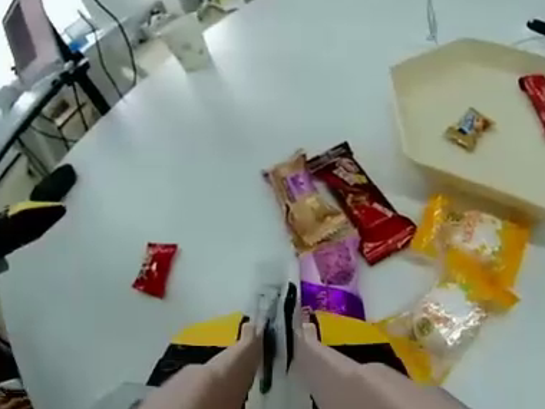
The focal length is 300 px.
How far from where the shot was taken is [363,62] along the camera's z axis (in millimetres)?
314

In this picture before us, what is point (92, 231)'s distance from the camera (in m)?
0.291

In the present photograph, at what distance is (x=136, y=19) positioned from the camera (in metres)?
3.742

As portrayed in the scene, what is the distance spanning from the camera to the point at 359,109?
0.266 meters

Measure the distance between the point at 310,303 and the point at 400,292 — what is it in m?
0.054

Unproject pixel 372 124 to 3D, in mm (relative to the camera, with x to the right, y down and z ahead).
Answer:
(88, -70, 250)

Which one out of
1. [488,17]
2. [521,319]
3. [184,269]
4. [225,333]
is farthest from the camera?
[488,17]

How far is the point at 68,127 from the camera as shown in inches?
112.25

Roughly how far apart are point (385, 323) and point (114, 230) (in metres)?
0.260

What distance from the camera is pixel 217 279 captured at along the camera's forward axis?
0.210 m

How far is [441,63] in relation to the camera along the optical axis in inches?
9.43

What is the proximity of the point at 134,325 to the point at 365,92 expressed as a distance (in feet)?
0.975

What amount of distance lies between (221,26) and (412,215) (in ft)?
1.938

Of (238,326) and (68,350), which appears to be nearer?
(238,326)

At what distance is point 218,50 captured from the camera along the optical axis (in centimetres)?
47.5

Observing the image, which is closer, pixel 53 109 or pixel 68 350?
pixel 68 350

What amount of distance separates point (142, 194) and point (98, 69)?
6.432 feet

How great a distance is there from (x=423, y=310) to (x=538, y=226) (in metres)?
0.101

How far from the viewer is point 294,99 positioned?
0.308 metres

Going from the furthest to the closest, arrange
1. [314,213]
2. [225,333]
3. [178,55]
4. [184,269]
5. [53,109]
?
1. [53,109]
2. [178,55]
3. [184,269]
4. [314,213]
5. [225,333]

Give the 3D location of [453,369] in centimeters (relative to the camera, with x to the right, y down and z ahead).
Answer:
(9.5, 9.2, 12.4)

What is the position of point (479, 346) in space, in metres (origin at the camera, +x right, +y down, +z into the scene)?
(0.112, 0.082, 0.125)

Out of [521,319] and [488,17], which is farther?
[488,17]
